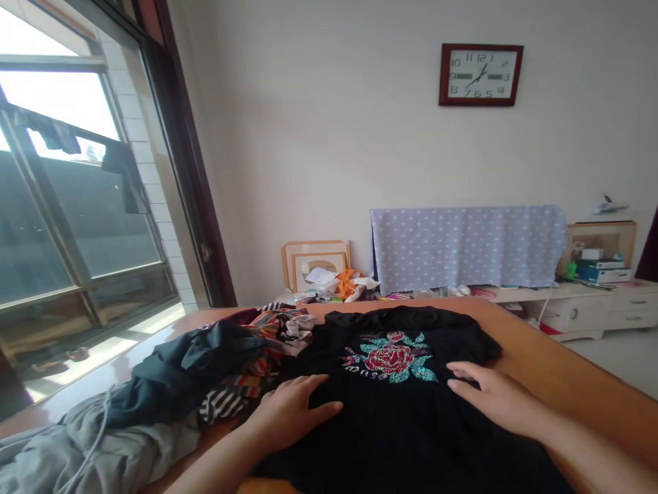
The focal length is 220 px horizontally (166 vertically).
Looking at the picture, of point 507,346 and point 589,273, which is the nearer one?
point 507,346

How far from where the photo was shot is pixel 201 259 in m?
1.43

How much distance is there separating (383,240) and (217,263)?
1.10m

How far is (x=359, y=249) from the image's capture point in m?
1.56

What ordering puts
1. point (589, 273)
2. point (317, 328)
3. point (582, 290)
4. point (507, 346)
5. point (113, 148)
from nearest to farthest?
1. point (507, 346)
2. point (317, 328)
3. point (582, 290)
4. point (589, 273)
5. point (113, 148)

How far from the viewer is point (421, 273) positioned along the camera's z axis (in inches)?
55.29

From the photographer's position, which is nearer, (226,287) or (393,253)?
(393,253)

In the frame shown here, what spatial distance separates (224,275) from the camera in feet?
5.35

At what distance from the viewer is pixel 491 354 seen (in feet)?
1.49

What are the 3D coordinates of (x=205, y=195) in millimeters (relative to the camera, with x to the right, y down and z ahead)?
(-677, -380, 1391)

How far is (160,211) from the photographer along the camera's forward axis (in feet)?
4.86

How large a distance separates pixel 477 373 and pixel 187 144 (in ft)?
5.52

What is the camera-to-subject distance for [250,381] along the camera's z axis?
1.487ft

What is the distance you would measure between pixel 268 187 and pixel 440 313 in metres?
1.38

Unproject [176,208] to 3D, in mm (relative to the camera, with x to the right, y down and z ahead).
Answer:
(-824, -277, 1388)

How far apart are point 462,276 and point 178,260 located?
1.89 meters

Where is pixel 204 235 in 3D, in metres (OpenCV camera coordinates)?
(-0.706, -0.083, 1.421)

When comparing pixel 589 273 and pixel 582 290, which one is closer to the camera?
pixel 582 290

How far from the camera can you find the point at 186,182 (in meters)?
1.33

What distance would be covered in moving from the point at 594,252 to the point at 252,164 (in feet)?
8.82

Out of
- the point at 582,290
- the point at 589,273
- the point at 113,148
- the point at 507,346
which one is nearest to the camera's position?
the point at 507,346

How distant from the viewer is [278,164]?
1.43m

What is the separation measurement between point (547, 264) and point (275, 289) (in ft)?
6.82
